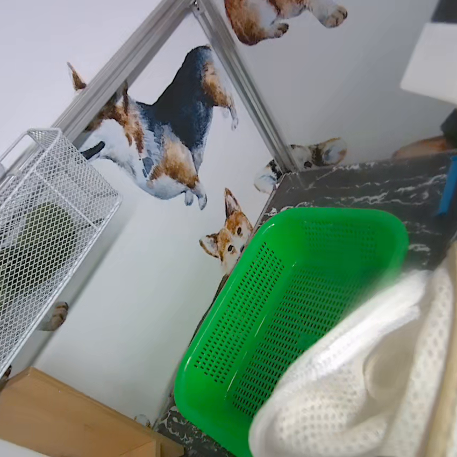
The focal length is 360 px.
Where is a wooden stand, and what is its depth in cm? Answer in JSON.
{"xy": [37, 414], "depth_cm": 47.3}
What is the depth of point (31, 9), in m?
0.499
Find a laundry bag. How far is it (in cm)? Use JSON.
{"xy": [417, 385], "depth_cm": 15.0}
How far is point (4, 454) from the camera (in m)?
0.512
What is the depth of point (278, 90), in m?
0.779
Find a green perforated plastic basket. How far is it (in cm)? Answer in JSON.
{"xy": [320, 257], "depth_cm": 66.3}
